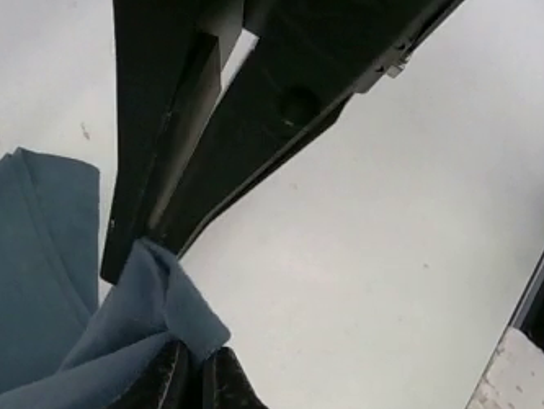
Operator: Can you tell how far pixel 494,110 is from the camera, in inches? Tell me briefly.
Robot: Approximately 24.6 inches.
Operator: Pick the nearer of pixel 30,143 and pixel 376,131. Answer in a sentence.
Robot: Pixel 30,143 sits closer.
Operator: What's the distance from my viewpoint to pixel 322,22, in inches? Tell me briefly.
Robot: Depth: 4.2 inches.
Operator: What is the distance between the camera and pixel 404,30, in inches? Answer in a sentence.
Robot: The depth is 4.0 inches.
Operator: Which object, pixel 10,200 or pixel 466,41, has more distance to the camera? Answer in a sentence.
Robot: Pixel 466,41 is the more distant one.
